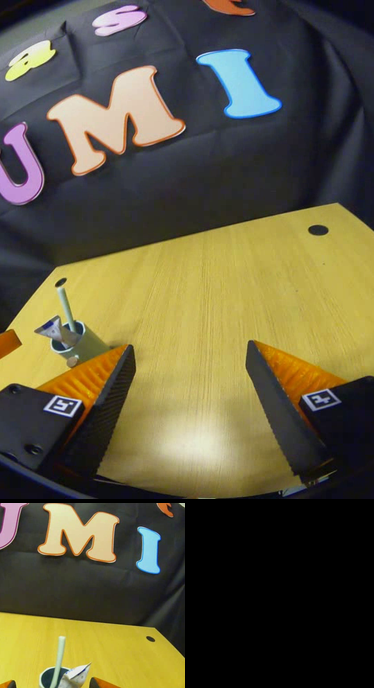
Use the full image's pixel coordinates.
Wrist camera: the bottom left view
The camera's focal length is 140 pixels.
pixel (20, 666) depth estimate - 30 centimetres
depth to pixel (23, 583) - 55 centimetres
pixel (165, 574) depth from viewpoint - 75 centimetres
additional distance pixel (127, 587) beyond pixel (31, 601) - 11 centimetres
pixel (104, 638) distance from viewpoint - 59 centimetres
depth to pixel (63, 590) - 62 centimetres
